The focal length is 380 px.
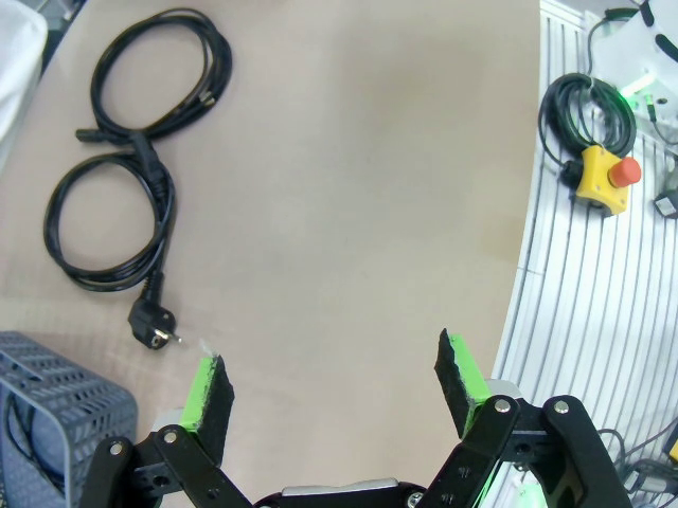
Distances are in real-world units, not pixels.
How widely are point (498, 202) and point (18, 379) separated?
44.6cm

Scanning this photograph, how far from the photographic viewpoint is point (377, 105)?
0.34 m

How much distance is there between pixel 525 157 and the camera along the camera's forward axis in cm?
34.1

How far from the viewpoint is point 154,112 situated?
343mm

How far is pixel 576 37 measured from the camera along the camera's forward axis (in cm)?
52.0

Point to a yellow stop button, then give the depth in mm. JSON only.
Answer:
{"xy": [604, 176], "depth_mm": 431}

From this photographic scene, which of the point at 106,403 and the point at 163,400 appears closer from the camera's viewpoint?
the point at 106,403

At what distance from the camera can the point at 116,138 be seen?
331mm

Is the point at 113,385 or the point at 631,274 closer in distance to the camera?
the point at 113,385

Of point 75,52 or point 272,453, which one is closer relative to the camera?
point 272,453

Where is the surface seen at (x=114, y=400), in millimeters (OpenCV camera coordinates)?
(-198, 124, 282)

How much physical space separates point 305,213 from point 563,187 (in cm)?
39.3

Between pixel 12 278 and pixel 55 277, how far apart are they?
0.08 metres

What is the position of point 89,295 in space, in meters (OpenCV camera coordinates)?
(-0.249, 0.036, 0.325)

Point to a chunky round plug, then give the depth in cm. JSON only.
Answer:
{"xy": [154, 331], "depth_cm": 29.4}

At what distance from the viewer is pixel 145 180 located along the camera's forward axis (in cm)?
31.4

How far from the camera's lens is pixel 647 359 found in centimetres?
46.0

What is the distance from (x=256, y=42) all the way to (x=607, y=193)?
47.8 cm

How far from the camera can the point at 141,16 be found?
357mm
